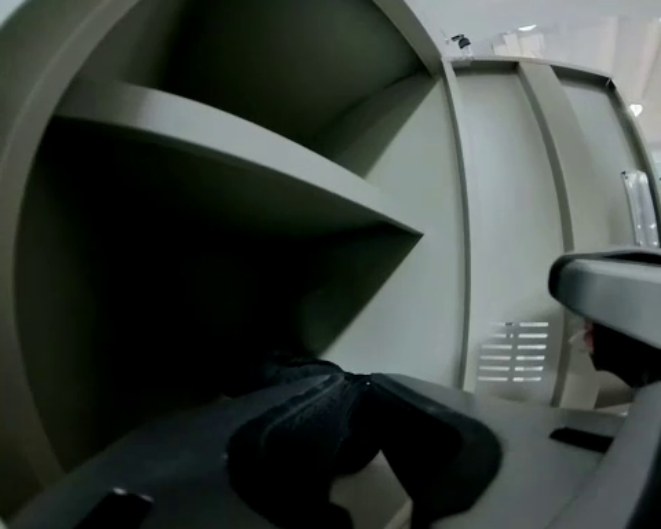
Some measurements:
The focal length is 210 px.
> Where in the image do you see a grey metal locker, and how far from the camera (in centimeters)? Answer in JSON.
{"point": [389, 303], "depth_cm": 24.8}
